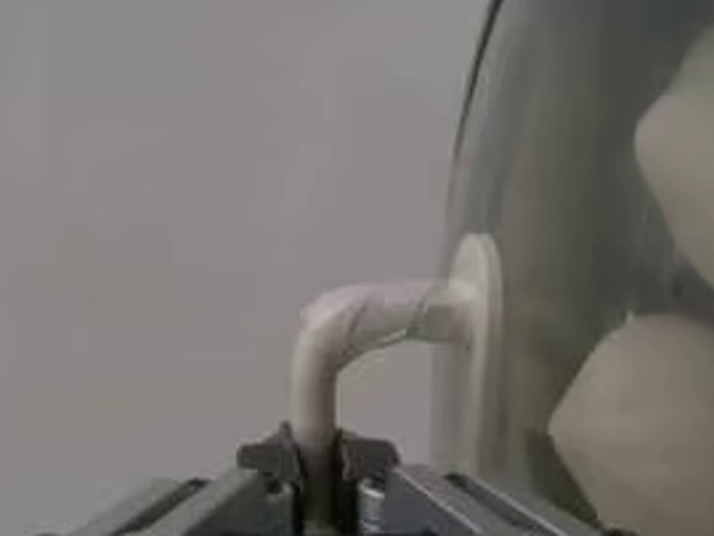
Tell me the distance from the viewpoint to the point at [181, 465].

0.532 meters, roughly.

Please tell me the depth of the point at [274, 210] as seen from the camera.

Close to 0.539 meters.

Let me know the depth of the point at [460, 9].

0.553 meters.

Find the depth of the point at [165, 383].

Somewhere near 0.531 meters.

What distance is the point at [123, 248] from the camera at?

It's 0.527 meters away.

